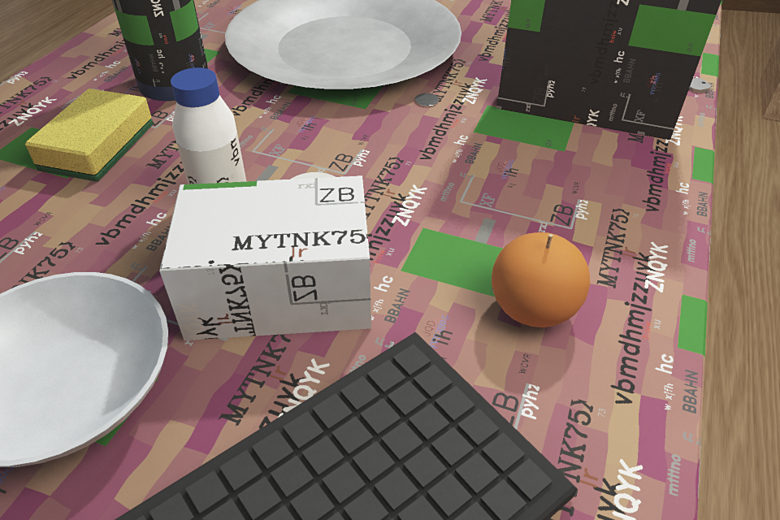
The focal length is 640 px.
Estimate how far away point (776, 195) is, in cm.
200.4
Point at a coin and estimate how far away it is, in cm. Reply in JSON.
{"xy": [426, 100], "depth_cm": 61.7}
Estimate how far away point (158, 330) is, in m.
0.388
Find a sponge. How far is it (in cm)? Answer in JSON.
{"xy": [90, 135], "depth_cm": 52.6}
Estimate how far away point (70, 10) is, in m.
2.938
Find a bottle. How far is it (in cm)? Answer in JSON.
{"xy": [205, 129], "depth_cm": 44.1}
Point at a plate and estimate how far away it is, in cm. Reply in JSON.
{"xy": [342, 41], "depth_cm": 69.9}
